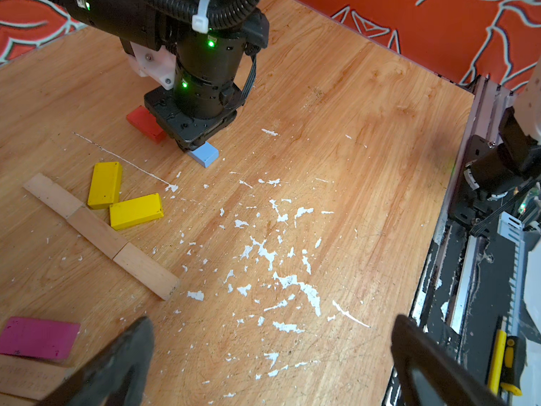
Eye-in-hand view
How far past the fingertips, in the pointing direction, is the magenta block? I need it in millimeters. Answer in a sentence. Answer: In the gripper's forward direction, the gap from the tips to the magenta block measures 84 millimetres.
Give me the in-plane correction for aiming the gripper at the magenta block. I need it in millimeters. Answer in a sentence. Answer: To center the magenta block on the tool axis, the gripper moves 228 millimetres left and 136 millimetres down.
